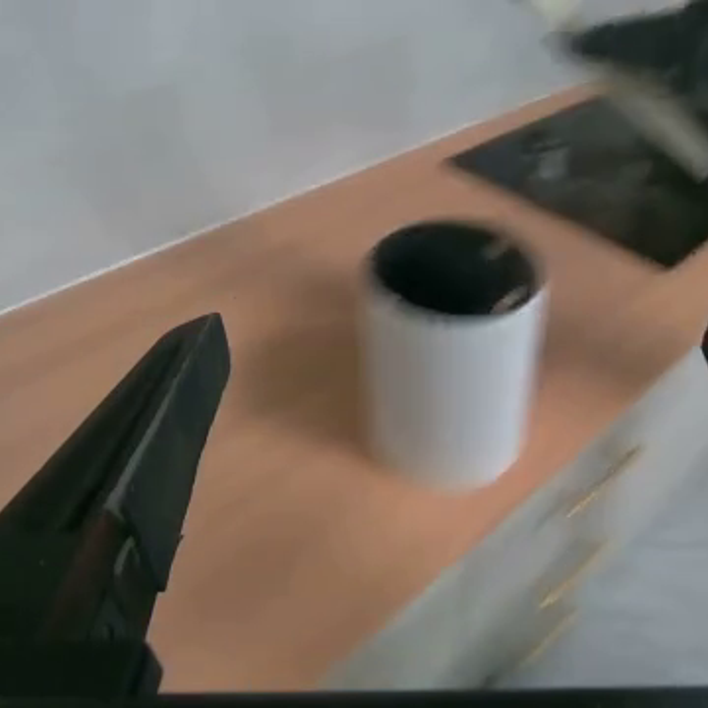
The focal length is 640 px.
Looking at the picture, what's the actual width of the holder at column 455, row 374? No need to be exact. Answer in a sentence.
The holder at column 455, row 374 measures 0.14 m across.

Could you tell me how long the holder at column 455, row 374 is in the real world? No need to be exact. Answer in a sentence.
The true length of the holder at column 455, row 374, not its pixel size, is 0.23 m.

